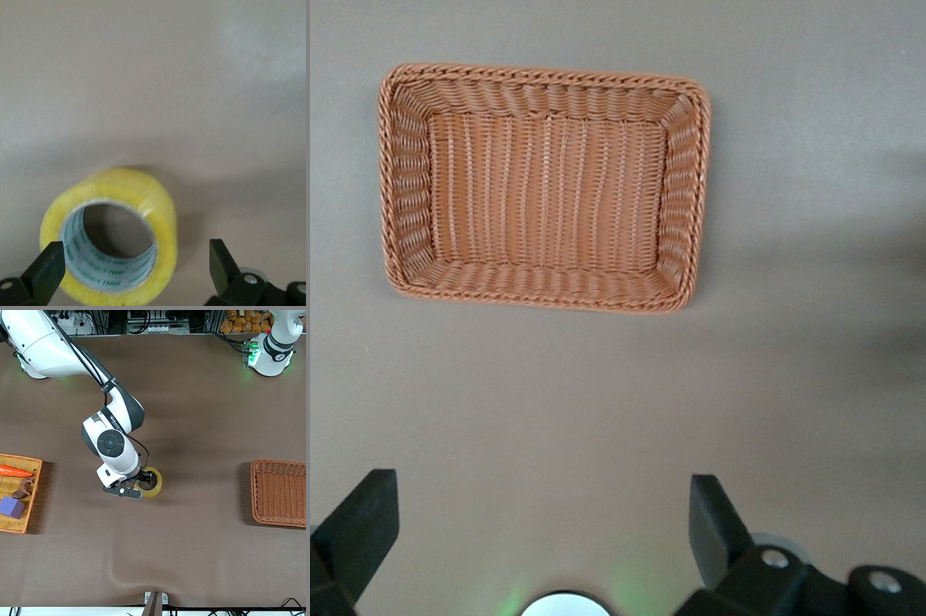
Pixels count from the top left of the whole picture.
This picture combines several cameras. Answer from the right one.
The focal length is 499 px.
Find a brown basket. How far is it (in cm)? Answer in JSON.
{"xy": [544, 80], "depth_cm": 50.5}
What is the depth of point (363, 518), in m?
0.13
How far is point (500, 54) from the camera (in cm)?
56.1
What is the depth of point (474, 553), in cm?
70.6
